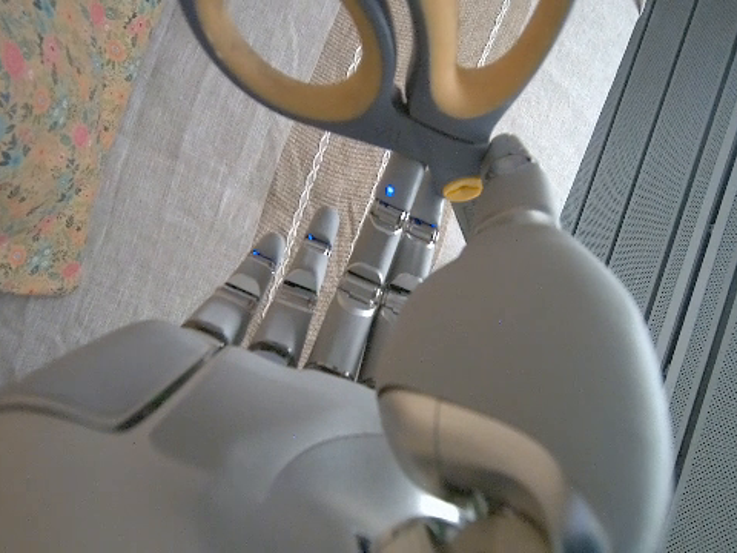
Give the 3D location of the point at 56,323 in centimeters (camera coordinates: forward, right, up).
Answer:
(45.3, -40.6, -5.7)

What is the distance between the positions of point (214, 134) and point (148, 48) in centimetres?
12.1

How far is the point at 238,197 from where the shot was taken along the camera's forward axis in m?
0.521

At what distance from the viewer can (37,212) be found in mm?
337

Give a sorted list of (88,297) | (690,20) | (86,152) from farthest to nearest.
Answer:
(690,20) > (88,297) > (86,152)

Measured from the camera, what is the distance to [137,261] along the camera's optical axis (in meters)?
0.484

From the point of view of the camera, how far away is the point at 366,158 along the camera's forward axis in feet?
1.915

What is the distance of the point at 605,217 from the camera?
1386mm

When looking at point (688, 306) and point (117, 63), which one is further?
point (688, 306)

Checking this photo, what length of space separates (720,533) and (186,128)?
145.1cm

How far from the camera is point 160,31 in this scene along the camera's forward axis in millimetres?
474

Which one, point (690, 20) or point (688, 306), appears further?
point (690, 20)

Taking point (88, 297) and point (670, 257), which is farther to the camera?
point (670, 257)

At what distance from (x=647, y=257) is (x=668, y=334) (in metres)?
0.274

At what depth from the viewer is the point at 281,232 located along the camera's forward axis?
0.546 m

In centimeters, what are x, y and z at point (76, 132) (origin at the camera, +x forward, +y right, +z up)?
(34.4, -28.4, 12.8)

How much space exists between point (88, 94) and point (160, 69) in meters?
0.159

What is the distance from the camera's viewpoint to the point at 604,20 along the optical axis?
77.3 centimetres

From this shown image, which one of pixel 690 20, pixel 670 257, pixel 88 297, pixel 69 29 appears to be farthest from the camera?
pixel 690 20

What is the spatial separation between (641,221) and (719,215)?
0.215m

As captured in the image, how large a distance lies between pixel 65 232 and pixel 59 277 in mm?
58

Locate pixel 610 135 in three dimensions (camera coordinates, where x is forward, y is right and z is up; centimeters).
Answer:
(148.9, 106.1, 56.6)

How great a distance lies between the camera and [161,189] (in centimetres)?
48.7
